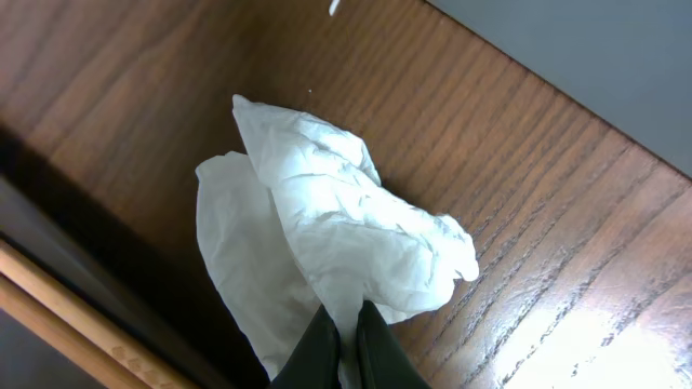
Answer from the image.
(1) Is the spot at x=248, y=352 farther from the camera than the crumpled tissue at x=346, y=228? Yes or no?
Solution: Yes.
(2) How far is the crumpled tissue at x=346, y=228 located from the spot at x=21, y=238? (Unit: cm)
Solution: 12.5 cm.
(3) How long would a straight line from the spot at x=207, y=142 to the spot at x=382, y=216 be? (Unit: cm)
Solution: 7.2 cm.
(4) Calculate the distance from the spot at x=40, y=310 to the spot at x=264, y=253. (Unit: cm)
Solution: 9.2 cm.
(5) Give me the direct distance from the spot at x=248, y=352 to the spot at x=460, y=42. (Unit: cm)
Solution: 12.5 cm.
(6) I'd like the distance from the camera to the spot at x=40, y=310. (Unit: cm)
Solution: 12.1 cm.
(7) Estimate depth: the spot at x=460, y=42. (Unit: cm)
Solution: 11.4 cm.
